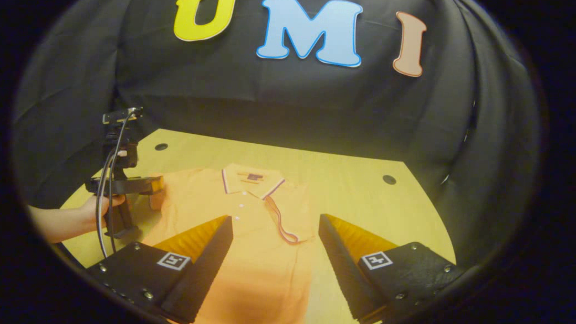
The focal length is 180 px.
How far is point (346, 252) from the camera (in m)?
0.082
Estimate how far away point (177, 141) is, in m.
0.607
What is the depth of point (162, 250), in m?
0.066
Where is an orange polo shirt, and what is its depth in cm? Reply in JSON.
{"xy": [262, 207], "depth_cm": 37.6}
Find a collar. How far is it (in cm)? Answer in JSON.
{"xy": [257, 181], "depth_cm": 45.0}
